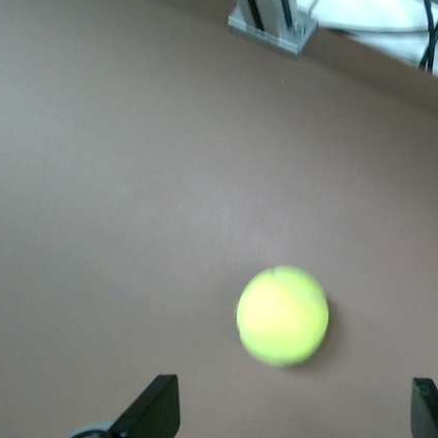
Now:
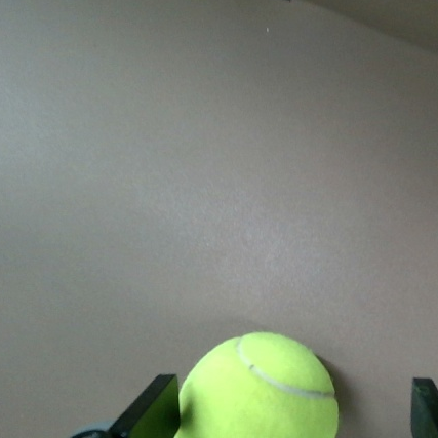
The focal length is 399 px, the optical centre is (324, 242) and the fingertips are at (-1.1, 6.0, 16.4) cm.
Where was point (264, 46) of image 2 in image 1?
[276, 91]
